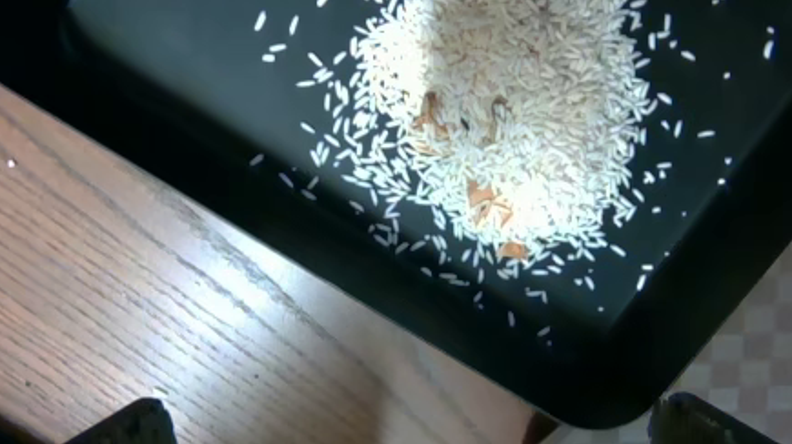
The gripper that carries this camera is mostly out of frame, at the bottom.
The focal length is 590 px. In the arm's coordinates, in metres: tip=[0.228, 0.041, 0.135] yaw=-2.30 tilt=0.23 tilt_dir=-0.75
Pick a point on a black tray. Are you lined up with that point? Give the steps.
Black tray: at (122, 44)
Going straight down, the gripper lands at: (404, 224)
Offset right in the picture ≈ -0.107 m
Offset up in the picture ≈ 0.068 m
Picture right, in the arm's axes = (cos(yaw), sin(yaw)) = (cos(-2.30), sin(-2.30)) = (-0.666, -0.746)
Picture up, in the arm's axes = (-sin(yaw), cos(yaw)) = (0.746, -0.666)
Move = offset right · picture right + offset up · picture up = -0.107 · (-0.666, -0.746) + 0.068 · (0.746, -0.666) = (0.122, 0.035) m
Target = tip + move = (0.228, 0.041) + (0.122, 0.035) = (0.350, 0.076) m
Length of the move = √(0.122² + 0.035²) = 0.127 m
Lined up (within 0.02 m)? 0.127 ≥ 0.02, so no
